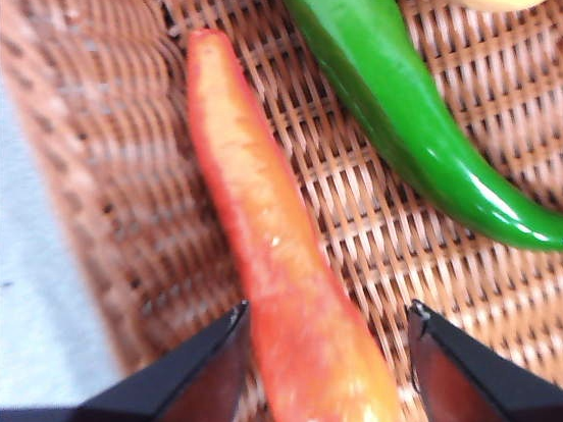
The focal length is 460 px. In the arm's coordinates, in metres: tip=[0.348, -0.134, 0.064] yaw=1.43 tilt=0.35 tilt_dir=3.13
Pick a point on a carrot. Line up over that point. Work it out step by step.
Carrot: pixel (329, 387)
Going straight down, the gripper lands at: (331, 309)
Error right in the image ≈ 0.000 m
Error up in the image ≈ -0.022 m
Image right, in the arm's axes = (cos(yaw), sin(yaw)) = (cos(1.43), sin(1.43)) = (0.140, 0.990)
Image up, in the arm's axes = (-sin(yaw), cos(yaw)) = (-0.990, 0.140)
Move = error right × image right + error up × image up = 0.000 × (0.140, 0.990) + (-0.022) × (-0.990, 0.140) = (0.022, -0.003) m
New position = tip + move = (0.348, -0.134) + (0.022, -0.003) = (0.370, -0.137) m
Length of the move = √(0.022² + (-0.003)²) = 0.022 m
Already lined up (within 0.02 m)? 0.022 ≥ 0.02, so no
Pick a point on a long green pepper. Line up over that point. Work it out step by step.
Long green pepper: pixel (348, 17)
Going straight down, the gripper lands at: (331, 309)
Error right in the image ≈ 0.005 m
Error up in the image ≈ 0.092 m
Image right, in the arm's axes = (cos(yaw), sin(yaw)) = (cos(1.43), sin(1.43)) = (0.140, 0.990)
Image up, in the arm's axes = (-sin(yaw), cos(yaw)) = (-0.990, 0.140)
Move = error right × image right + error up × image up = 0.005 × (0.140, 0.990) + 0.092 × (-0.990, 0.140) = (-0.090, 0.018) m
New position = tip + move = (0.348, -0.134) + (-0.090, 0.018) = (0.258, -0.116) m
Length of the move = √((-0.090)² + 0.018²) = 0.092 m
Already lined up (within 0.02 m)? 0.092 ≥ 0.02, so no
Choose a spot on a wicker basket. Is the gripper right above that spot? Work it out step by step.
Wicker basket: pixel (545, 84)
Going straight down, the gripper lands at: (331, 309)
Error right in the image ≈ 0.078 m
Error up in the image ≈ 0.078 m
Image right, in the arm's axes = (cos(yaw), sin(yaw)) = (cos(1.43), sin(1.43)) = (0.140, 0.990)
Image up, in the arm's axes = (-sin(yaw), cos(yaw)) = (-0.990, 0.140)
Move = error right × image right + error up × image up = 0.078 × (0.140, 0.990) + 0.078 × (-0.990, 0.140) = (-0.066, 0.088) m
New position = tip + move = (0.348, -0.134) + (-0.066, 0.088) = (0.282, -0.046) m
Length of the move = √((-0.066)² + 0.088²) = 0.110 m
Lined up (within 0.02 m)? 0.110 ≥ 0.02, so no
